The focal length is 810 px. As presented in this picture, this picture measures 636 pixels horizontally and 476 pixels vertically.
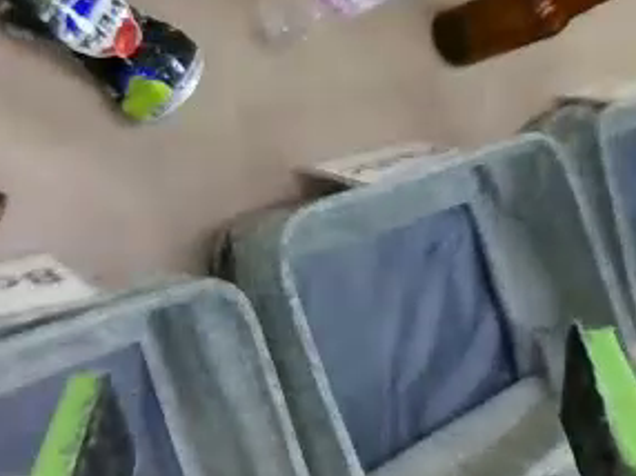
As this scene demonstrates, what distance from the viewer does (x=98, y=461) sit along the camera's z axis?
0.431ft

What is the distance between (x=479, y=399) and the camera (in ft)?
2.111

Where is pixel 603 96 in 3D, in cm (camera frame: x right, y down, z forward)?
(28.7, -13.8, 76.5)

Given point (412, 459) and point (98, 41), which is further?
point (412, 459)

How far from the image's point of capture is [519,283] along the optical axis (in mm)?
670

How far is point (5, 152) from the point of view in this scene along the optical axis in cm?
43.7

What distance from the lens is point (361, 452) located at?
0.562 metres

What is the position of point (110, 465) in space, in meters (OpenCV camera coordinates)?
(-0.037, 0.041, 0.137)

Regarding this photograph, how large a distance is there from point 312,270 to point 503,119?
27.6 cm

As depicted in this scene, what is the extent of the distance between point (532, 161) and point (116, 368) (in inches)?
14.21

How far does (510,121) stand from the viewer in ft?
2.392

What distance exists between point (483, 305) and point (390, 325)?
10.9 cm

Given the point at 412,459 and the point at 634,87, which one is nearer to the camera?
the point at 412,459

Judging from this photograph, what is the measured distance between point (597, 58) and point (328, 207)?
1.658 feet

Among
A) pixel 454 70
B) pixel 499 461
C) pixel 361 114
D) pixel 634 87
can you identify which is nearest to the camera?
pixel 499 461

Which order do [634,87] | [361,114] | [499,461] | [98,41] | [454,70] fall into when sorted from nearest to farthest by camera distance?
[98,41] < [499,461] < [361,114] < [454,70] < [634,87]

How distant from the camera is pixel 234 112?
0.541 meters

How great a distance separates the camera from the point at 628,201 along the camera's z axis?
0.824 metres

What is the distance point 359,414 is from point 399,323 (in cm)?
7.9

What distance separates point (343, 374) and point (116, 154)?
0.714 ft

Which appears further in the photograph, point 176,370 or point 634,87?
point 634,87

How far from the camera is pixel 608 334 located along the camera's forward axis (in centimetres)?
13.7

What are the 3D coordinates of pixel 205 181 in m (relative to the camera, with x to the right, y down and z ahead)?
(-0.073, -0.036, 0.521)
